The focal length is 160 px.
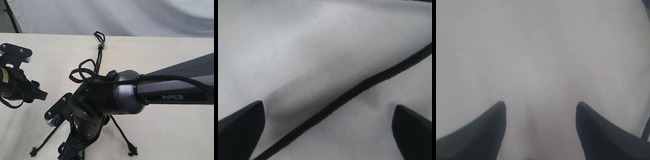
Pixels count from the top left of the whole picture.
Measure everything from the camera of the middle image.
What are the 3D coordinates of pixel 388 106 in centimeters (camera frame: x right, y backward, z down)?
(5.1, -13.2, 2.7)

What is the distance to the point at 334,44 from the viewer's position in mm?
126

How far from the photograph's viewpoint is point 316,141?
0.447ft

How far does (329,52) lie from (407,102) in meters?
0.073

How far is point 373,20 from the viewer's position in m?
0.124

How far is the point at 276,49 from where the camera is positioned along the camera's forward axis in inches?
5.04

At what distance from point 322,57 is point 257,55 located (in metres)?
0.050

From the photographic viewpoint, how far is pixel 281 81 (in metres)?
0.130

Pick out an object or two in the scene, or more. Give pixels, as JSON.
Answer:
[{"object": "black strand", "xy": [351, 90]}]

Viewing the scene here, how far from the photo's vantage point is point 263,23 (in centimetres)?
12.6

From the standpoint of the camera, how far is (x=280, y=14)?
0.409ft

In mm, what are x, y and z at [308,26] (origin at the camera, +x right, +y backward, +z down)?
(-13, -125, -36)

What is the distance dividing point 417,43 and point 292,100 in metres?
0.106

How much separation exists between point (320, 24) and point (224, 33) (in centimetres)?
7.3

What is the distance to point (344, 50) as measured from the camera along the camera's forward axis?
127mm
